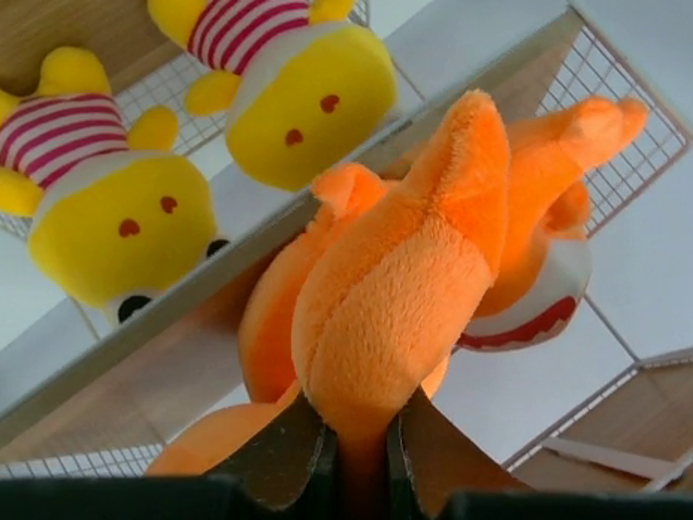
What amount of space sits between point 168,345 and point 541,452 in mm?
251

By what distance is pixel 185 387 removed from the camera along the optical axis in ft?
1.00

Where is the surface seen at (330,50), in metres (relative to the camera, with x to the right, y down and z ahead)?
(-0.009, -0.125, 0.356)

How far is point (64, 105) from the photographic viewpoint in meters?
0.39

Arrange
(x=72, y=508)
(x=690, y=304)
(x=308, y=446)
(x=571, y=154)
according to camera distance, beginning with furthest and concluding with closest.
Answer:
(x=690, y=304) → (x=571, y=154) → (x=308, y=446) → (x=72, y=508)

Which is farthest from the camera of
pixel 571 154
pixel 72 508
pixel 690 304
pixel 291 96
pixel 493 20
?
pixel 493 20

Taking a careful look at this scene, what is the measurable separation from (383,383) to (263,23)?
1.117ft

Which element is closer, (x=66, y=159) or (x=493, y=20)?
(x=66, y=159)

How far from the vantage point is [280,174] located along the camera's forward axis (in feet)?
1.22

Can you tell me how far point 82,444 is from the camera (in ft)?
0.89

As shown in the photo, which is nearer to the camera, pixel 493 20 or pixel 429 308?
pixel 429 308

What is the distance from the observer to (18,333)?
70.1 centimetres

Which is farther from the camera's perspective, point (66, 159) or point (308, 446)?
point (66, 159)

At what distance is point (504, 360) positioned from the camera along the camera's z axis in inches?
23.44

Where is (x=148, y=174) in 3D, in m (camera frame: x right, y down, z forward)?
(-0.117, -0.051, 0.357)

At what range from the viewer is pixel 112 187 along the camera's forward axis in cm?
34.8

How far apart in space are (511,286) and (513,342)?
6.0cm

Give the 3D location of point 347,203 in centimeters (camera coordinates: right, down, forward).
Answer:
(0.0, -1.8, 19.4)

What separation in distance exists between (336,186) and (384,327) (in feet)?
0.31

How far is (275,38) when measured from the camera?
1.247 ft

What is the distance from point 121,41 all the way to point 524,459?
15.70 inches

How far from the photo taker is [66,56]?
392mm

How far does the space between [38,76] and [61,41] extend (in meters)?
0.03
